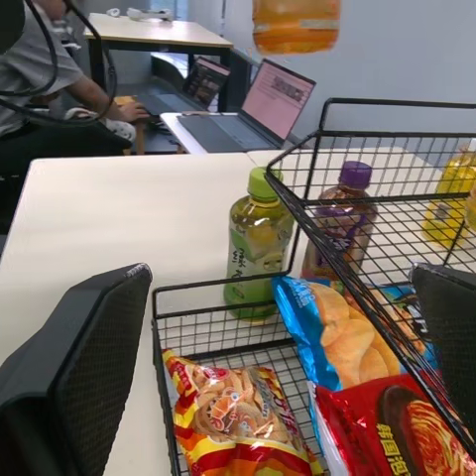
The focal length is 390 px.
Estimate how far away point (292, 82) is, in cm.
118.6
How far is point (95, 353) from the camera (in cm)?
6.7
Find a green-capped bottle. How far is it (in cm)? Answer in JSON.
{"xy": [262, 223], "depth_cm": 33.3}
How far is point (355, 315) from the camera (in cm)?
28.5
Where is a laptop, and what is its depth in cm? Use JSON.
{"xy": [279, 93], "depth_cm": 122.3}
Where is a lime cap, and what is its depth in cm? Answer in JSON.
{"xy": [259, 188], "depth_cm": 32.4}
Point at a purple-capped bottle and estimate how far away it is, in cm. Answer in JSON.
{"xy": [347, 223], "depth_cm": 36.6}
